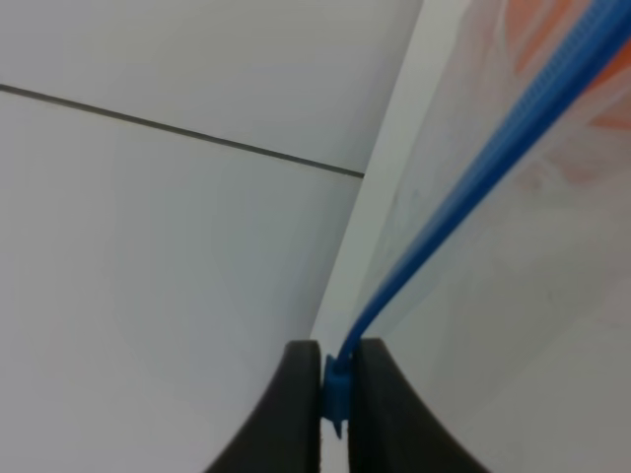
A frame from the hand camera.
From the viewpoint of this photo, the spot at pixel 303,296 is 32.1 cm away.
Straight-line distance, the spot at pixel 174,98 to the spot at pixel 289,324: 13.4 cm.
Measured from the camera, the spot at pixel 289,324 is 32.2 cm away.
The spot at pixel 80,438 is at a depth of 33.7 cm.
